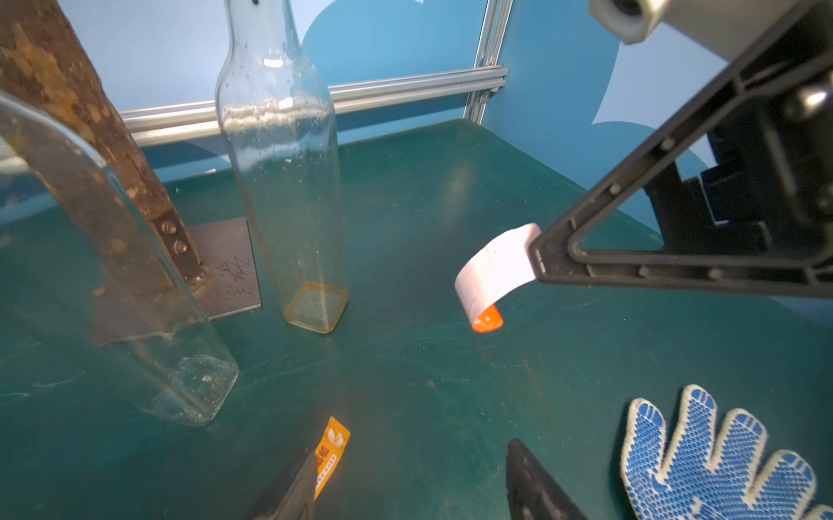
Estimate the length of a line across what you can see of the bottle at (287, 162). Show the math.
Physical size ≈ 6.2 cm
Opposite edges: (237, 178), (336, 147)
Size in pixels = √((336 - 237)² + (178 - 147)²) = 104 px
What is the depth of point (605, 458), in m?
0.24
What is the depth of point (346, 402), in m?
0.25
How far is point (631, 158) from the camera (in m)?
0.09
